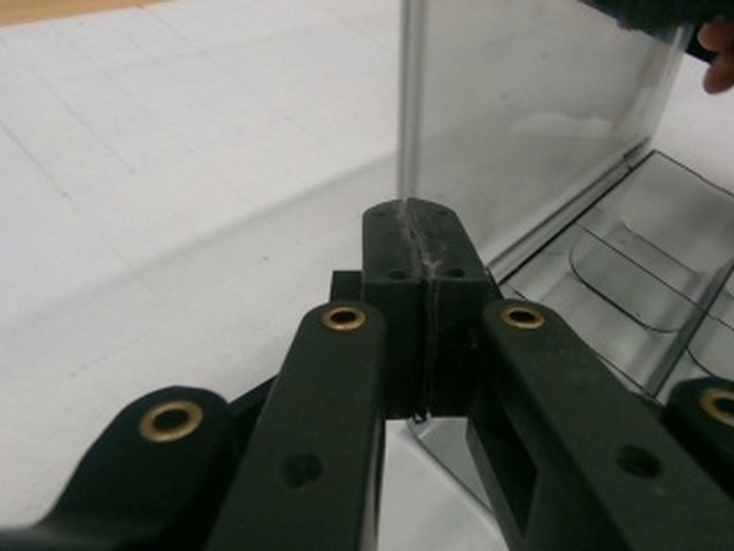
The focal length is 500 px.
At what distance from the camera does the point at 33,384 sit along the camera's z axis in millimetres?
160

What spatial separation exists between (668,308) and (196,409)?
23.8cm

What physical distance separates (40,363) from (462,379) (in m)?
0.147

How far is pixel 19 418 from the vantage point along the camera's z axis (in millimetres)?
152

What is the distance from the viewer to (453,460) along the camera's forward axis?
166 millimetres

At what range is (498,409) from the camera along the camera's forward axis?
0.250 feet

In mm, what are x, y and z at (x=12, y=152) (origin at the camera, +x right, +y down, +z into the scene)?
(-160, -56, 228)

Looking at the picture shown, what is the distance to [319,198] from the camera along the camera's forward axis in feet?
0.798

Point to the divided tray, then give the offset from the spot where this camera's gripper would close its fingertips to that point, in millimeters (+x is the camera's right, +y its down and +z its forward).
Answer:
[696,311], offset (137, 20, 106)

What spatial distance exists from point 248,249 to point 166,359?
0.197 feet

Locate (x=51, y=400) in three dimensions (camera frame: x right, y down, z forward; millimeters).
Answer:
(-99, 39, 158)

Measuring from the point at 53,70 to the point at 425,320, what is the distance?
0.288m

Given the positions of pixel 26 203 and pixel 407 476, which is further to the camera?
pixel 26 203

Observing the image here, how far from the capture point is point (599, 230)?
264mm

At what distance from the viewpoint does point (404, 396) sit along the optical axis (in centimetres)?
8.7

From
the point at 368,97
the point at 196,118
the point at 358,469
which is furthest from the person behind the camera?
the point at 368,97

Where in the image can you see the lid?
(533,104)

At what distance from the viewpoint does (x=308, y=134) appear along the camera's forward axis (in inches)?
10.89

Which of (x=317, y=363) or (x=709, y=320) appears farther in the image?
(x=709, y=320)
